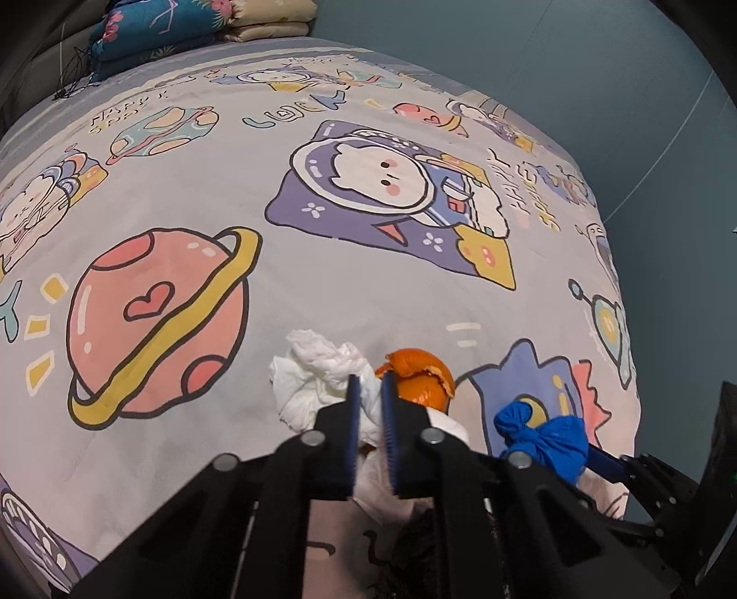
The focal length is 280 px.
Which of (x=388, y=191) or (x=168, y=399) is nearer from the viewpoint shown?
(x=168, y=399)

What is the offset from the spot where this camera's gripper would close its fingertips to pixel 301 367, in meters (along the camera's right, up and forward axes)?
(-0.033, 0.009, 0.004)

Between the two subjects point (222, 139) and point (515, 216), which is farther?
point (515, 216)

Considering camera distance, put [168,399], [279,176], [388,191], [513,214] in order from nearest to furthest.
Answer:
[168,399] < [279,176] < [388,191] < [513,214]

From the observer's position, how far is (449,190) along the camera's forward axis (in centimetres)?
31.0

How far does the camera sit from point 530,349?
219mm

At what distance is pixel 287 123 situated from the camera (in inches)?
12.22

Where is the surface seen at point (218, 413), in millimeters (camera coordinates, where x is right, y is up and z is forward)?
(-81, -53, 129)

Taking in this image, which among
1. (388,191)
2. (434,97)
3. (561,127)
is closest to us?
(388,191)

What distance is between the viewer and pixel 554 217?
1.232 feet

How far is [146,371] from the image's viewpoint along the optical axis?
12.5cm

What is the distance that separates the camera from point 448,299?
219mm

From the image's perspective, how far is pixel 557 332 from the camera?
239mm

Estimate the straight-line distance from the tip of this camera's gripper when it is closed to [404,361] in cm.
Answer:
3.0

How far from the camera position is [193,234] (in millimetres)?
185

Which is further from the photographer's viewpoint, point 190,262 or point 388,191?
point 388,191

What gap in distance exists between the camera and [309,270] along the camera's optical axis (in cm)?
19.7

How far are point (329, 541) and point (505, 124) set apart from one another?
965mm

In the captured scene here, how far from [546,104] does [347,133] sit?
4.304 ft

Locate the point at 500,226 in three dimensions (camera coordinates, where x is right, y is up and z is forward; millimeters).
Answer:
(157, 104, 302)

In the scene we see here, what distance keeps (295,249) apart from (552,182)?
587 millimetres

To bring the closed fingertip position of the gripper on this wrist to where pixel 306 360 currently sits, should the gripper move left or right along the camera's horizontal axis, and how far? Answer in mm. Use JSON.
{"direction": "left", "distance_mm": 30}

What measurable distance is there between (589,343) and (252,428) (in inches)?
13.03

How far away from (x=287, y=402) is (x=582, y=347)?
29.0cm

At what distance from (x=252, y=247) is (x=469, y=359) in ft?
0.59

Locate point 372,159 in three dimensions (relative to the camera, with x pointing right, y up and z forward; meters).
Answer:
(0.004, 0.184, 0.303)

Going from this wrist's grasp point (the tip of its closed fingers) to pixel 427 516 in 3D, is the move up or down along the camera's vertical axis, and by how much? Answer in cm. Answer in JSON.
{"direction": "down", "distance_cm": 7.8}
